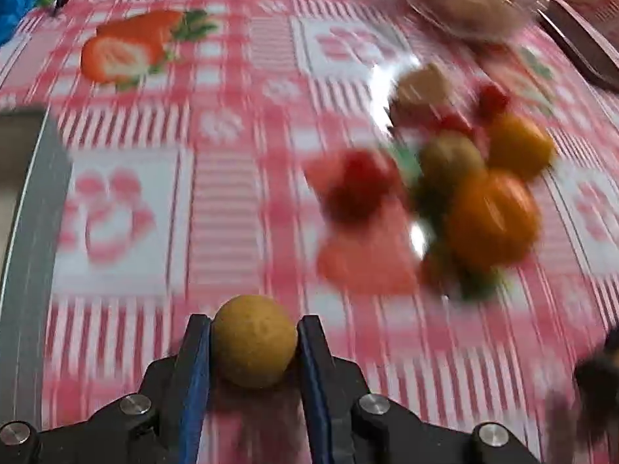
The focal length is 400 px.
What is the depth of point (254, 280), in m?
0.14
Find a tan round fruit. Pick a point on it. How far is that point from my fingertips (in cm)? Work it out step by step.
Where the fingertips would meet: pixel (251, 332), depth ≈ 13.1 cm
Tan round fruit: pixel (254, 349), depth ≈ 10.2 cm
Ahead = object depth - fingertip depth = 10.2 - 13.1 = -2.9 cm
Right of the fingertips ≈ 0.1 cm
Down from the fingertips ≈ -0.3 cm
Distance = √(ahead² + right² + down²) = √((-2.9)² + 0.1² + (-0.3)²) = 2.9 cm
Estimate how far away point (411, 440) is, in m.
0.06
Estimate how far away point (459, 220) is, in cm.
12.9
